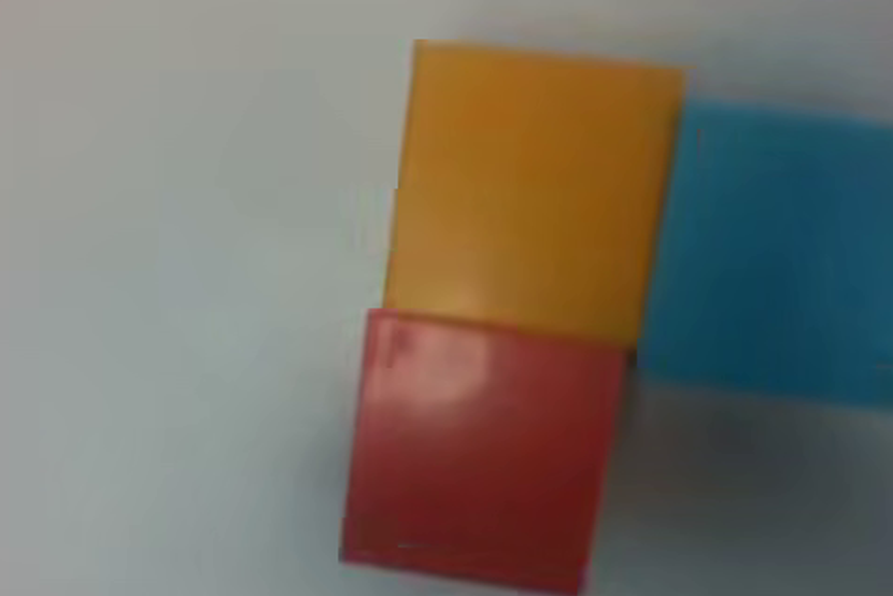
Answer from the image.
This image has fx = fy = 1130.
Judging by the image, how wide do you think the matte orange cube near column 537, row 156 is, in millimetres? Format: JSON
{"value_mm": 39}
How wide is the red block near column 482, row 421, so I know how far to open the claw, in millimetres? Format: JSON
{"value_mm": 38}
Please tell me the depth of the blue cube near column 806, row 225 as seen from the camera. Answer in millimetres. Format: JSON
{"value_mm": 167}
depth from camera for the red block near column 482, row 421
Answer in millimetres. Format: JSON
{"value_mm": 173}
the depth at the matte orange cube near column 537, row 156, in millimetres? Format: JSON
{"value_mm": 171}
